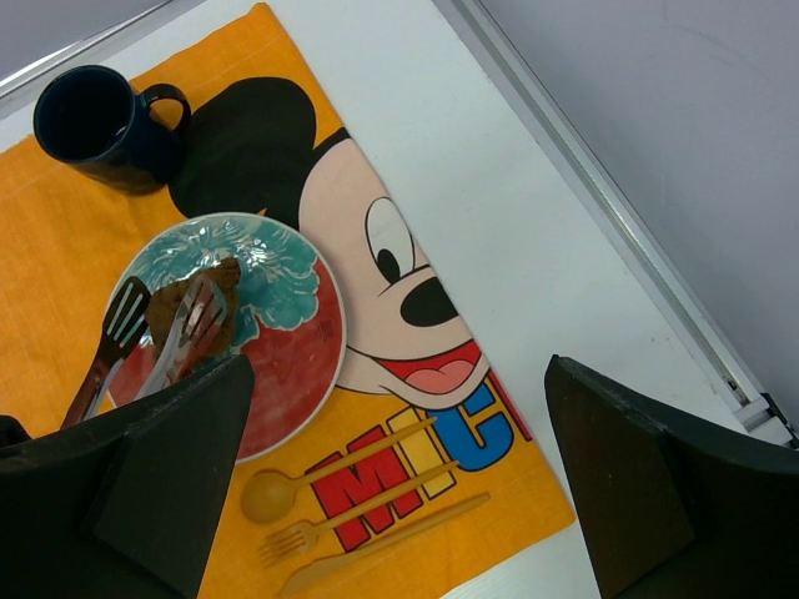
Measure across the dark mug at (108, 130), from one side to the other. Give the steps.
Actual size ≈ 8.8 cm
Edge pixels: (96, 179), (123, 78)
Apparent size = √((123 - 96)² + (179 - 78)²) = 105 px
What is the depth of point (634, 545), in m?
0.092
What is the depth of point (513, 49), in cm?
50.0
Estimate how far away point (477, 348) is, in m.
0.421
